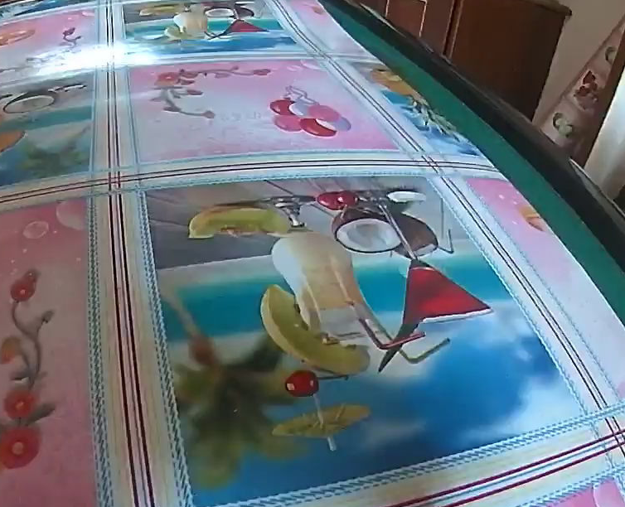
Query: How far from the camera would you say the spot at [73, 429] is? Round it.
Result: 11 centimetres
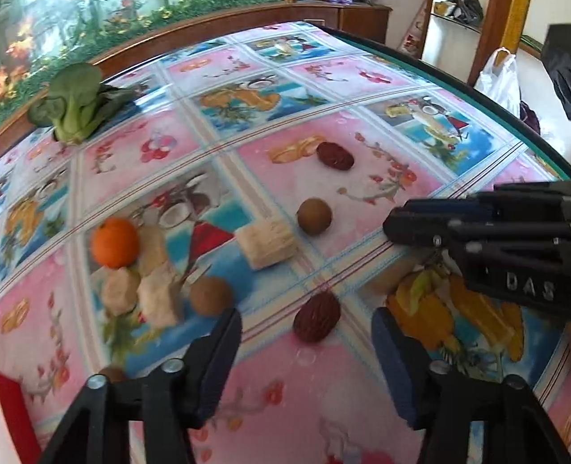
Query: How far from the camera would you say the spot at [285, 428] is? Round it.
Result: 10 centimetres
